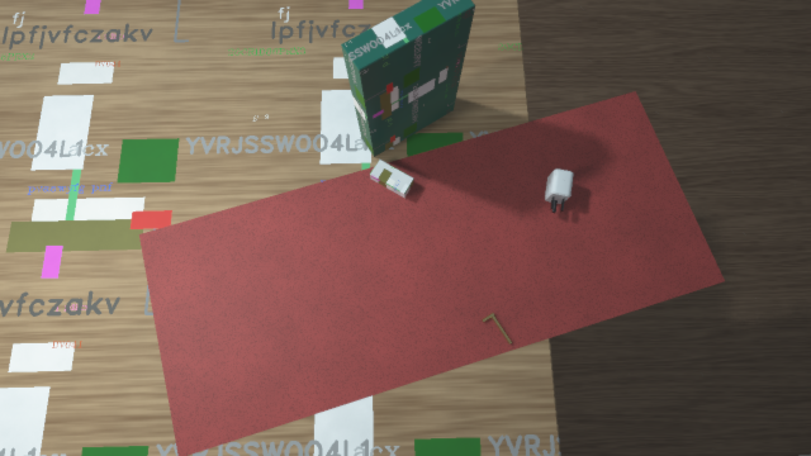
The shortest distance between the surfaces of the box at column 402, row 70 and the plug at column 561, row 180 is 154 mm.
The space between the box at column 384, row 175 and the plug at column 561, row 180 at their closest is 168 mm.
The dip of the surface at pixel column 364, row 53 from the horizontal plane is 0 deg.
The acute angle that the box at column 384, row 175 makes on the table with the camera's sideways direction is 31 deg.
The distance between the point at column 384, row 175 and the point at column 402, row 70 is 158 mm.
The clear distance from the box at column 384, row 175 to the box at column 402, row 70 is 13 mm.
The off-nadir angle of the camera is 13 deg.
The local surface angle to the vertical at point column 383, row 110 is 0 deg.
